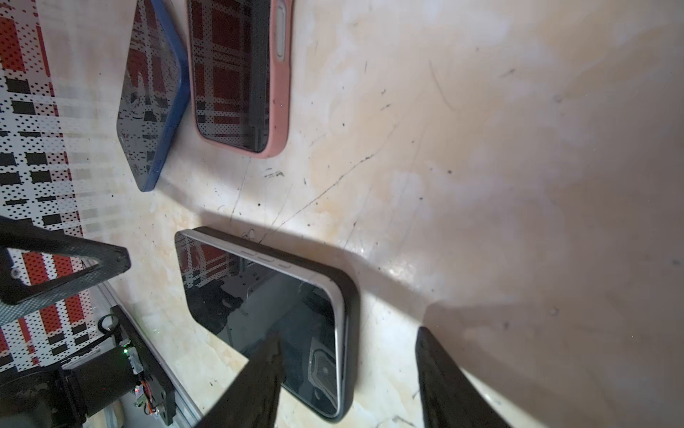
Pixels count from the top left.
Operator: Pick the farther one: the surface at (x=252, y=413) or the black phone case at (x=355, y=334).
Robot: black phone case at (x=355, y=334)
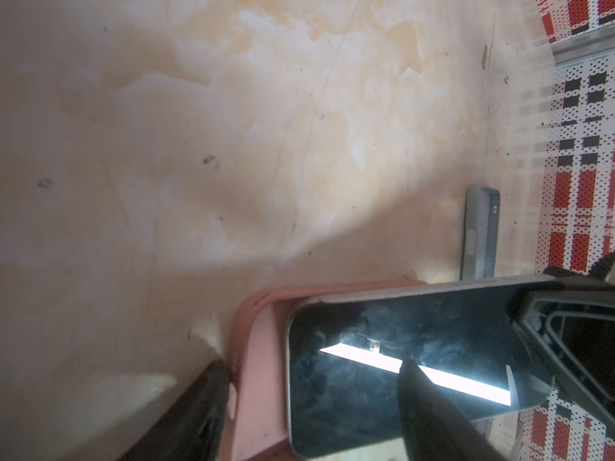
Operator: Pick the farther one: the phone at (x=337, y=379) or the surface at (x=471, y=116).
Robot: surface at (x=471, y=116)
